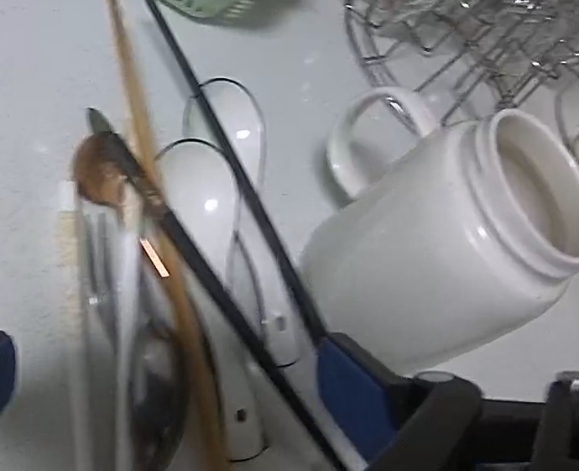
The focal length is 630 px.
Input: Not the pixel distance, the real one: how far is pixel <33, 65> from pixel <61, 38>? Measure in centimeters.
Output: 3 cm
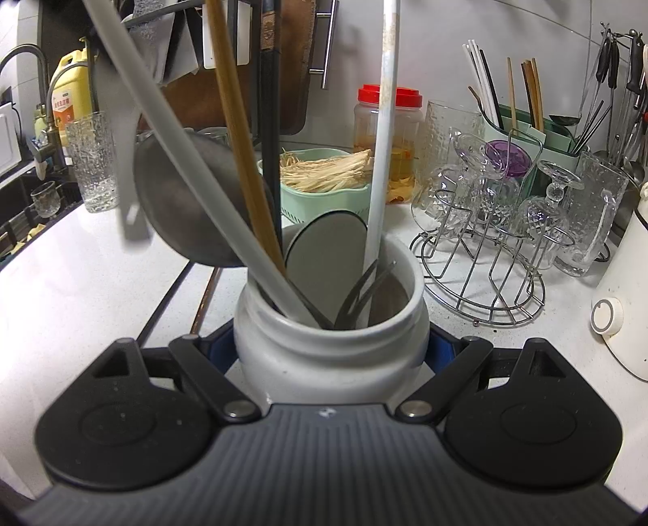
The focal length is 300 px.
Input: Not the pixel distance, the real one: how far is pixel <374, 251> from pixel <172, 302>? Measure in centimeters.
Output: 21 cm
